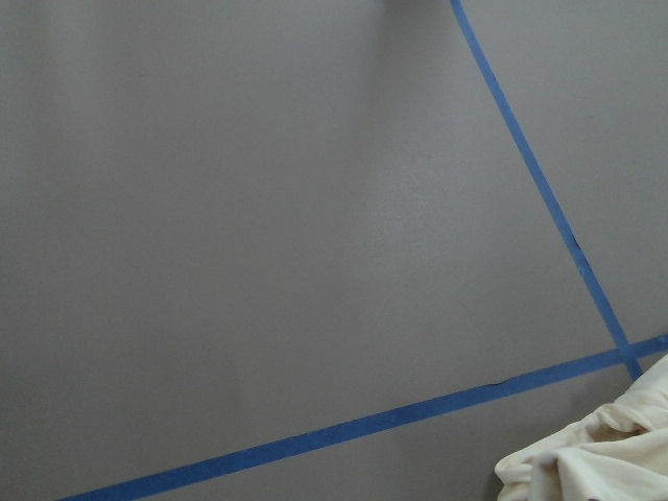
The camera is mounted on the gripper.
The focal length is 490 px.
How do the surface at column 277, row 267 and the surface at column 558, row 172 compare, which is closer to the camera?
surface at column 277, row 267
Which would the camera see as farther away: the surface at column 449, row 239 or the surface at column 527, row 470?
surface at column 449, row 239
How far off is the surface at column 365, row 256 from whoever took this picture, in centimeters? A rough figure will do. Leave out the unit.
33
Tell me the distance from the camera to the surface at column 482, row 480. Report lengths in centimeters. A rough figure will do. Leave out the unit.
28
does the camera sit more than 10 cm from the surface at column 473, row 482
yes
